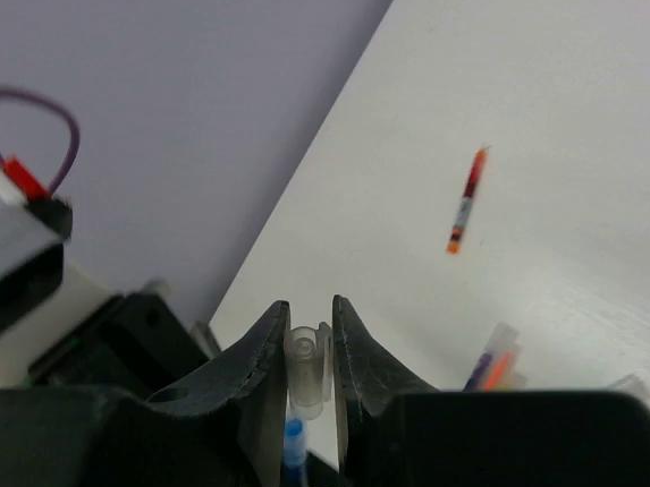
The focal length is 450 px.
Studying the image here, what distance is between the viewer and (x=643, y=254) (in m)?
0.322

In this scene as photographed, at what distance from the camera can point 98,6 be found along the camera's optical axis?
1.828 ft

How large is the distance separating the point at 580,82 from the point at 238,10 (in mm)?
456

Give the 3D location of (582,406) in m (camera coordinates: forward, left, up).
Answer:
(0.033, -0.019, -0.012)

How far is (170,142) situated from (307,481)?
22.94 inches

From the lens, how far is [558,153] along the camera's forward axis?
0.401m

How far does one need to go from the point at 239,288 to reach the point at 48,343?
54.0cm

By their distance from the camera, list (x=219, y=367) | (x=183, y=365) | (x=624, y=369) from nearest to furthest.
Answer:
(x=219, y=367) → (x=183, y=365) → (x=624, y=369)

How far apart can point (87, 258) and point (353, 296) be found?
1.391 ft

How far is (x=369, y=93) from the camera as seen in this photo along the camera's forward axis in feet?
2.141

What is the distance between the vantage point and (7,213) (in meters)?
0.155

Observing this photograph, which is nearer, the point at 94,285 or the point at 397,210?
the point at 94,285

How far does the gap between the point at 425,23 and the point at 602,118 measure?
0.316 meters

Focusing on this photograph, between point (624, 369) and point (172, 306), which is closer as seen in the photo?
point (624, 369)

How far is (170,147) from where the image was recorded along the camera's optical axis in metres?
0.668

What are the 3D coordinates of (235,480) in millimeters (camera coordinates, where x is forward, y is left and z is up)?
(60, 12, -32)

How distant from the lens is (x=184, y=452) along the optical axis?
0.047 m

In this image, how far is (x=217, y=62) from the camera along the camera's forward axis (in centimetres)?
64.8

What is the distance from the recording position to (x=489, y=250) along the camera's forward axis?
0.417 m

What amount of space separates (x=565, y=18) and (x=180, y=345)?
18.86 inches

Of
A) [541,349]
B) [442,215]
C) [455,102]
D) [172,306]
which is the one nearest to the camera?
[541,349]

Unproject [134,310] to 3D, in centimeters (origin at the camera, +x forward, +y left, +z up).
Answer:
(18.9, 8.0, -2.9)

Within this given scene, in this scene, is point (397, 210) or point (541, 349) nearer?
point (541, 349)
